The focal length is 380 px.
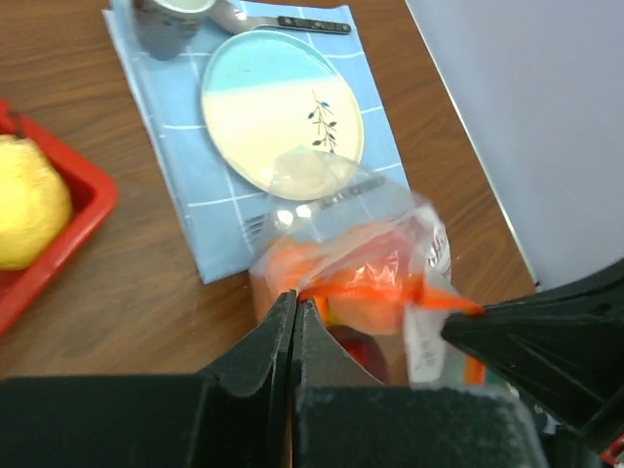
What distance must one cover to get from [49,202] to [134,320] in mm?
132

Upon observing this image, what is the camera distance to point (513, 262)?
64.4 centimetres

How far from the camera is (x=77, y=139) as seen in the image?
339 millimetres

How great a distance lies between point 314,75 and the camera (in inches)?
18.87

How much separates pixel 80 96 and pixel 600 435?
1.474 feet

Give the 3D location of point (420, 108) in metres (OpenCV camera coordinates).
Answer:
(0.159, -0.199, 0.588)

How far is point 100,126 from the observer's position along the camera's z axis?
35.0 centimetres

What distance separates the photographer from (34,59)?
33.2 centimetres

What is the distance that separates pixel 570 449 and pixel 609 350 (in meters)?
0.388

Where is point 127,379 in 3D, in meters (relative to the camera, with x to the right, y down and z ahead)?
(-0.017, 0.013, 0.033)

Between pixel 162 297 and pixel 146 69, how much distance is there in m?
0.228

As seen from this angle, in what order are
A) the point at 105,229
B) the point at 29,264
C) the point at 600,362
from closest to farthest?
the point at 600,362
the point at 29,264
the point at 105,229

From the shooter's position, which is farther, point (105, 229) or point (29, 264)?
point (105, 229)

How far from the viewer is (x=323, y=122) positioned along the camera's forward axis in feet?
1.553

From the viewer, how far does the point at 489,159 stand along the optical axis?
2.281 ft

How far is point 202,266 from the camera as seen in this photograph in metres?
0.370

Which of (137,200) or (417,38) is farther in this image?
(417,38)

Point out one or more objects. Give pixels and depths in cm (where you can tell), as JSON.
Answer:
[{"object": "spoon", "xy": [283, 19], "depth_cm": 46.7}, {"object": "orange-red zipper", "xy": [373, 292]}, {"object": "plate", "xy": [283, 112], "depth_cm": 44.6}, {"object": "blue cloth", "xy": [175, 147], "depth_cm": 37.9}]
